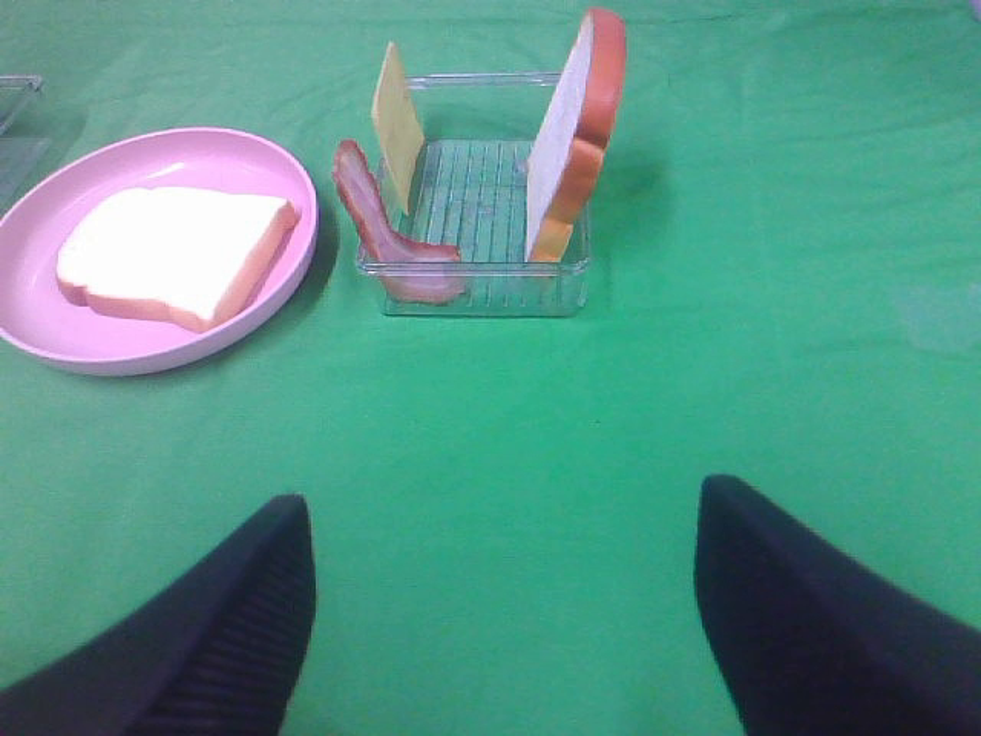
[request] How close are the fingertips to the plate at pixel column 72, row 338, distance-wise in metres? Round it.
[reply] Distance from the claw tips to the plate is estimated at 0.43 m.
